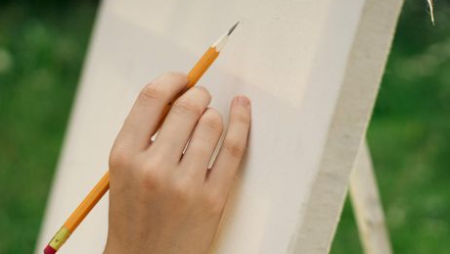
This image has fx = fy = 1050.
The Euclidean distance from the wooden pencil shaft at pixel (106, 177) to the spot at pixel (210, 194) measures 76 millimetres.
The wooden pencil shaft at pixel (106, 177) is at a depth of 636 millimetres.
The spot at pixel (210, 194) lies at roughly 593 millimetres from the camera.
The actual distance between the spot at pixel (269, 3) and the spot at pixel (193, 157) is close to 98 millimetres.
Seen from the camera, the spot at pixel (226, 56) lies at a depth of 638 millimetres.
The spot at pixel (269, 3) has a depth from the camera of 600 millimetres.
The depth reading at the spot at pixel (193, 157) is 590 millimetres.
